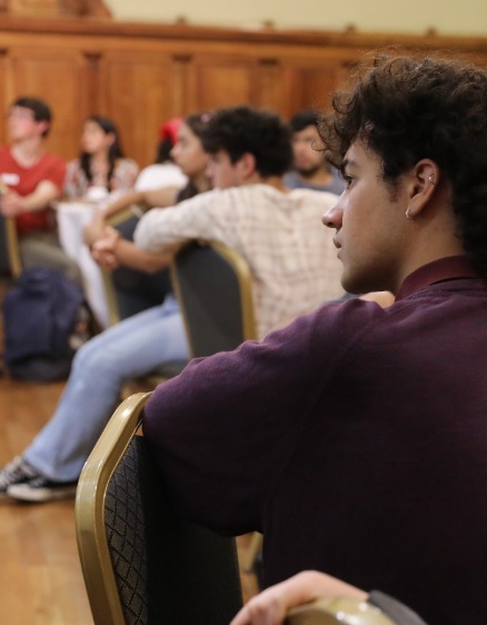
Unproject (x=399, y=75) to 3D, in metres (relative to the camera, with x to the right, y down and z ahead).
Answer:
(0.16, -0.25, 1.07)

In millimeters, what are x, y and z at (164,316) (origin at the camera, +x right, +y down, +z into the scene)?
(-254, 13, 3262)

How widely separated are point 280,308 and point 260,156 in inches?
20.2

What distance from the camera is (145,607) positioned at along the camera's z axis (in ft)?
3.22

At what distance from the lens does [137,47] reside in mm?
7024

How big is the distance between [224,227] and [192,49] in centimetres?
474

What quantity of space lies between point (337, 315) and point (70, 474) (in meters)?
2.46

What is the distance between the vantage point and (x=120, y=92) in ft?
23.2

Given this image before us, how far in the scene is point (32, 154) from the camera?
18.4 feet

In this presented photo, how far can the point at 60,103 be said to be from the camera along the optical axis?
6957 mm

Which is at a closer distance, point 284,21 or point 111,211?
point 111,211

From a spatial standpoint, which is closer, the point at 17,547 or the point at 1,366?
the point at 17,547

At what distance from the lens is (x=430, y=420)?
0.88m

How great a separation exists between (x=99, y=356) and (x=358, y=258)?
217cm

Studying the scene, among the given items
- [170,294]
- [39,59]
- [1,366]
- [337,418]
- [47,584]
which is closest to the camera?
[337,418]

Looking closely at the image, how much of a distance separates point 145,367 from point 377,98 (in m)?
2.19

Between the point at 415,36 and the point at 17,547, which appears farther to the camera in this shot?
the point at 415,36

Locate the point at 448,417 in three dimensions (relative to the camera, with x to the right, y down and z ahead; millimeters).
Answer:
(178, 91, 884)

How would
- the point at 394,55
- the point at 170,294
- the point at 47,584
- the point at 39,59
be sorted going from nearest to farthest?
the point at 394,55, the point at 47,584, the point at 170,294, the point at 39,59

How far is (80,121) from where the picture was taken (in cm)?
702

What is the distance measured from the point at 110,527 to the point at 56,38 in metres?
6.36

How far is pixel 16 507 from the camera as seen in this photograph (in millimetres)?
3243

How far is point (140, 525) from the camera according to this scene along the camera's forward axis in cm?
100
